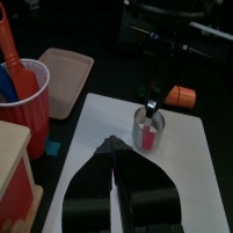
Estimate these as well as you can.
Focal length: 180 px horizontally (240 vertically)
**From the camera, how far is the small orange toy at 182,95, in inches? Number only.**
16.3

**Say the depth of the cutter at 147,130. (Unit: inches) Number only.**
12.0

**What distance separates point 140,102 from the camera, in inches? Number only.**
17.1

**Work out which of point 219,152 and point 13,59 is closer to the camera.**
point 13,59

**How far does point 52,146 lie from the point of view of this shot, in inches? Number only.**
12.8

**Need the closer of point 30,189 and point 213,175 to the camera.**
point 30,189

**I'd like the distance from the camera to point 121,226. (Unit: inches) Number only.**
10.2

